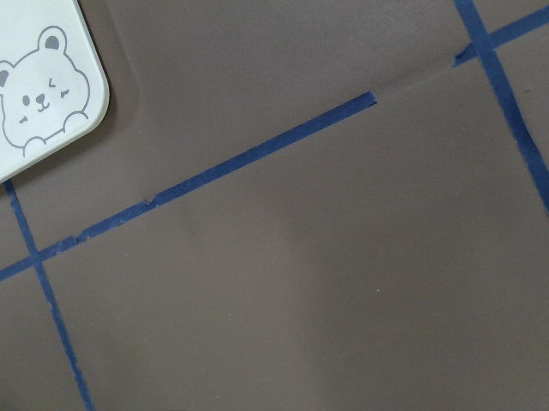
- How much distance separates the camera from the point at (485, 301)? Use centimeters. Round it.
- 26 centimeters
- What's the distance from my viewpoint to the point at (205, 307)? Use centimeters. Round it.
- 32 centimeters
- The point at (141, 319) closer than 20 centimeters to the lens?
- no
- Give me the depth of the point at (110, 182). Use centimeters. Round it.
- 34 centimeters
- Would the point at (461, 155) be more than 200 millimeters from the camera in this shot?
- yes
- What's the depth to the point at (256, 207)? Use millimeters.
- 299 millimeters
